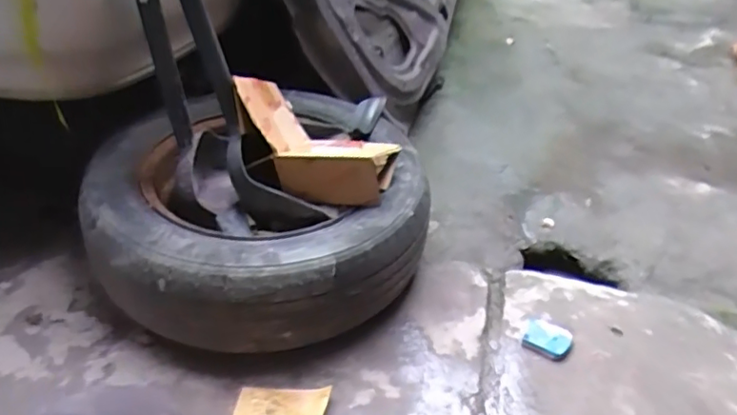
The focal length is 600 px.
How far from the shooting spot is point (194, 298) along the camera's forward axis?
0.854m

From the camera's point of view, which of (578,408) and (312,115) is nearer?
(578,408)

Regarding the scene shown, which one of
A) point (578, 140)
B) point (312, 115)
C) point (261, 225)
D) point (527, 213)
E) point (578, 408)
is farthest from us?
point (578, 140)

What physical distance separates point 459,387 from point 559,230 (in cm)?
50.6

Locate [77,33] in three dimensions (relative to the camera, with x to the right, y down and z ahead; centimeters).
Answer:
(-45.7, -27.3, 94.9)

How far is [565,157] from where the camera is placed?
57.77 inches

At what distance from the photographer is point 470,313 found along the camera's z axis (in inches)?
40.76

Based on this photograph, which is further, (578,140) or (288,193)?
(578,140)

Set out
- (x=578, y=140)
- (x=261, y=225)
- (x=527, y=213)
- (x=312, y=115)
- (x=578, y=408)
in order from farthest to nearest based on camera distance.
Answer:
(x=578, y=140) → (x=527, y=213) → (x=312, y=115) → (x=261, y=225) → (x=578, y=408)

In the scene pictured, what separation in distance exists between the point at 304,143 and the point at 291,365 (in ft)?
1.241

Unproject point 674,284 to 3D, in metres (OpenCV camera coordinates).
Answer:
(0.610, 0.153, 1.204)

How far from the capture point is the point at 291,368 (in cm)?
93.0

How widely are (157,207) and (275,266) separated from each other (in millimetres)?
240

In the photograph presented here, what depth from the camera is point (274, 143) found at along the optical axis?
97.5cm

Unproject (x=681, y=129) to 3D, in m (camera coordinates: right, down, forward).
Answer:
(0.800, -0.198, 1.546)

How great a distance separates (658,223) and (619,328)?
403 millimetres

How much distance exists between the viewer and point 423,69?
1486mm

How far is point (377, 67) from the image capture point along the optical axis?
1324mm

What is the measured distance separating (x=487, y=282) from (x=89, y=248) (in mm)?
674

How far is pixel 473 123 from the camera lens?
61.26 inches

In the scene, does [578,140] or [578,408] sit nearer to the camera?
[578,408]

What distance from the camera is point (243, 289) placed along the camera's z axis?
2.741 feet

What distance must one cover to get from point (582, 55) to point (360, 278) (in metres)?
1.286
